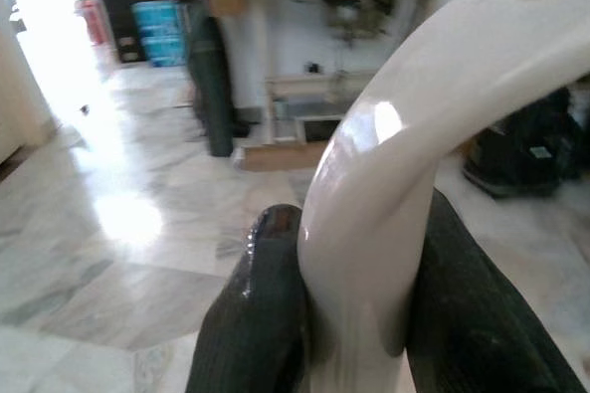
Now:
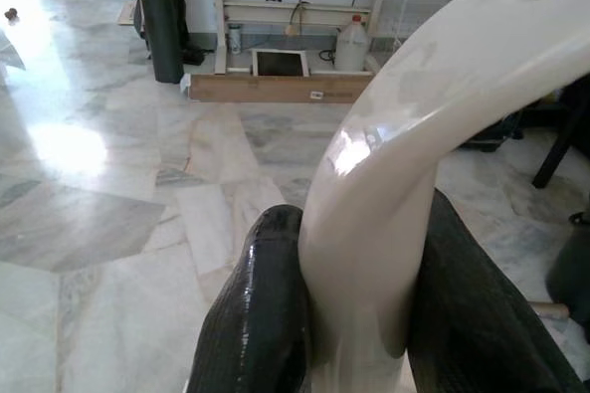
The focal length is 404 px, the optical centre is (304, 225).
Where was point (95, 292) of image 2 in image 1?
[167, 369]
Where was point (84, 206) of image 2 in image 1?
[152, 282]
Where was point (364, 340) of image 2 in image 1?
on the gripper
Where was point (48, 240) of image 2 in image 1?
[122, 318]
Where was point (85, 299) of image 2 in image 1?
[158, 378]
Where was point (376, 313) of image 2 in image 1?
on the gripper
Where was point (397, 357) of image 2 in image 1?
on the gripper
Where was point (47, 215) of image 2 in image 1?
[120, 293]
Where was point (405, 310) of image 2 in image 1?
on the gripper
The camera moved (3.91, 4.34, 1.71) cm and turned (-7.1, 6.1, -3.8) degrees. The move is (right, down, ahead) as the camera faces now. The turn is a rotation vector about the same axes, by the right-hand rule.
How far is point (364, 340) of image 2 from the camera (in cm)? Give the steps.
Match in image 1: it moves with the camera, so can't triangulate
Depth by eye ~ 7.3 cm
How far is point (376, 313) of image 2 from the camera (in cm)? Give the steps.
Match in image 1: it moves with the camera, so can't triangulate
Depth by eye ~ 6.8 cm
